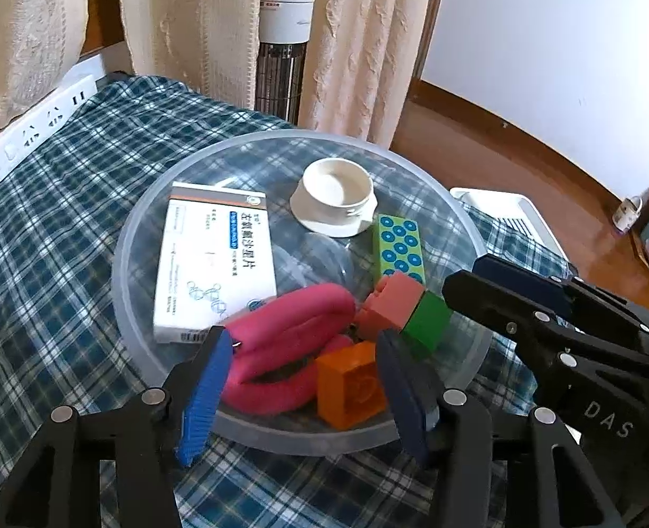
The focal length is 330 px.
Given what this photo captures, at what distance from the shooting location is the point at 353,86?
105.4 cm

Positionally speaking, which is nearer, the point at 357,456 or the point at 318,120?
the point at 357,456

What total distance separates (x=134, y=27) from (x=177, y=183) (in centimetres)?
37.8

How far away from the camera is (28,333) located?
0.139 metres

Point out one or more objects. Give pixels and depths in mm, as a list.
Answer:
- smooth white power strip (35, 127): 236 mm
- orange cube-shaped block (351, 383): 131 mm
- cylindrical tower heater (284, 47): 478 mm
- small round cream-coloured cup (335, 193): 233 mm
- long green block (397, 246): 209 mm
- flat white cardboard medicine box (216, 260): 167 mm

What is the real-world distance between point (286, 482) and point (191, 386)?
3.47 inches

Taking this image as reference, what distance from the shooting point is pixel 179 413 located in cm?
7.1

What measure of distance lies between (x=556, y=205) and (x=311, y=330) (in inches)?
87.15

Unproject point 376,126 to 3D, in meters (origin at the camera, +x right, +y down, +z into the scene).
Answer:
(0.235, -0.595, 1.313)

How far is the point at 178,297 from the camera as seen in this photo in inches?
5.73

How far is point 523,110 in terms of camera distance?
1.865 metres

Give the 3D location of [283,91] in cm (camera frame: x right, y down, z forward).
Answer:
(-7.7, -34.4, 58.0)

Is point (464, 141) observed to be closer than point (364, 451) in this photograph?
No

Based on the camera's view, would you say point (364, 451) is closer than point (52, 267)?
Yes

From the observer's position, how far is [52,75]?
0.720ft

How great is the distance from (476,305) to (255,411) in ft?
0.349

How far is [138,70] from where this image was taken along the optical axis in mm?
378

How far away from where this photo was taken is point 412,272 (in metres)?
0.197
